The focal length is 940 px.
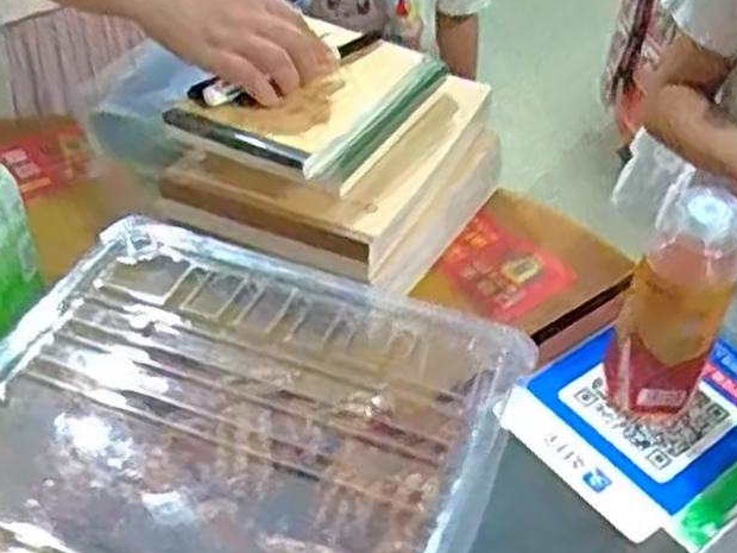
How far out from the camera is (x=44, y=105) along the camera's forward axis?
1137mm

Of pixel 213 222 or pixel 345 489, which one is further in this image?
pixel 213 222

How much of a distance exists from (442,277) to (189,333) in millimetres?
294

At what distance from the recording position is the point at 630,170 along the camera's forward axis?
1676 mm

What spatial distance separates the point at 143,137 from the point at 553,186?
176.7 centimetres

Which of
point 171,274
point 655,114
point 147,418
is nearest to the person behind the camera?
point 147,418

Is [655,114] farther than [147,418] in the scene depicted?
Yes

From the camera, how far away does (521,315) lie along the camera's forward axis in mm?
821

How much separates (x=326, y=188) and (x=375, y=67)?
12.8cm

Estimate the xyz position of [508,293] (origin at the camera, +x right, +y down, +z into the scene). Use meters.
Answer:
(0.124, 0.015, 0.833)

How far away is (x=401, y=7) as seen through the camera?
1.230 m

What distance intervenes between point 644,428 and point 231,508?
1.090ft

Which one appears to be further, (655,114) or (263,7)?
(655,114)

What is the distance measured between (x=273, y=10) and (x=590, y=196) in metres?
1.785

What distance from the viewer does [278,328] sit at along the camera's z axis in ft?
2.025

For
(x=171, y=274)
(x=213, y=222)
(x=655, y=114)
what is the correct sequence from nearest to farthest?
(x=171, y=274)
(x=213, y=222)
(x=655, y=114)

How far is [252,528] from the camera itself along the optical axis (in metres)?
0.579

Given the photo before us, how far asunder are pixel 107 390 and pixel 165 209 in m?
0.220

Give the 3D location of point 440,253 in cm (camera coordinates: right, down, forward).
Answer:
(6.5, -2.0, 85.1)

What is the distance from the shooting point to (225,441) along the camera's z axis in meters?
0.584

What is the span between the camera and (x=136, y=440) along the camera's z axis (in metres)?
0.572

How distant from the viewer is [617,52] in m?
2.318

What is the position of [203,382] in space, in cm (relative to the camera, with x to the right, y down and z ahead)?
(-10.4, 6.7, 59.8)
